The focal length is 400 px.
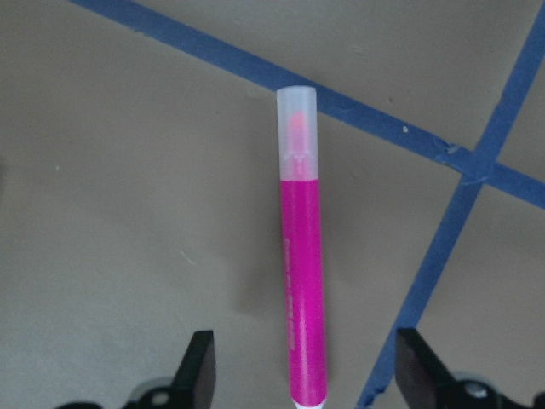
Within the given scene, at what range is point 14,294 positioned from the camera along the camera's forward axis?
0.169 metres

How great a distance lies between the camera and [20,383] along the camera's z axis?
0.569 ft

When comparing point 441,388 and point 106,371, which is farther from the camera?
point 106,371

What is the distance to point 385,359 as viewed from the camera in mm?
174

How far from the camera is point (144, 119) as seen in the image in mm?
162

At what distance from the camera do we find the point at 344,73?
161 millimetres

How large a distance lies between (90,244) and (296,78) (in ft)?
0.362

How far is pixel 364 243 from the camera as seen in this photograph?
168 millimetres

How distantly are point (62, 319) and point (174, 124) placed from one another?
0.097 metres

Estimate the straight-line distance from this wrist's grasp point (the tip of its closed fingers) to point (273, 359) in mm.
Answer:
20

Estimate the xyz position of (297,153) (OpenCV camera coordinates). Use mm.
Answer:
(9, -20, 154)

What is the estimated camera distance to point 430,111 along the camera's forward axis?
0.533 ft

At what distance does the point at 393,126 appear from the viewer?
0.163 m

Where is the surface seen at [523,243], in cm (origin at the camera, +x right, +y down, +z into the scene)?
(10.6, 1.7, 16.9)

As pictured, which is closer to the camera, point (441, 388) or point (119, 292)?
point (441, 388)

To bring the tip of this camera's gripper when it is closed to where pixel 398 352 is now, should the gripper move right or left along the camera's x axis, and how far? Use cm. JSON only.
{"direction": "right", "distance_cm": 3.4}

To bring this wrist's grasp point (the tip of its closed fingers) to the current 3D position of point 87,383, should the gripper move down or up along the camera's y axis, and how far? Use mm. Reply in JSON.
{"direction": "down", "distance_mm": 21}

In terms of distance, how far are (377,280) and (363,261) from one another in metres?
0.011

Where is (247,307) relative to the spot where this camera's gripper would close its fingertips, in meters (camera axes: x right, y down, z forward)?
(-0.023, -0.013, 0.010)

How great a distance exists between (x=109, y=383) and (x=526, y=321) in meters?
0.185

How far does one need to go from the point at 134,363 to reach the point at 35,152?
0.323ft

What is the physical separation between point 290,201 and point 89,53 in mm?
100

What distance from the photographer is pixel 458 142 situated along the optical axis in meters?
0.164

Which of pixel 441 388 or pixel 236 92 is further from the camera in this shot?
pixel 236 92

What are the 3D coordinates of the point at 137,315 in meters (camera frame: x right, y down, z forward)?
(-0.059, 0.048, 0.170)
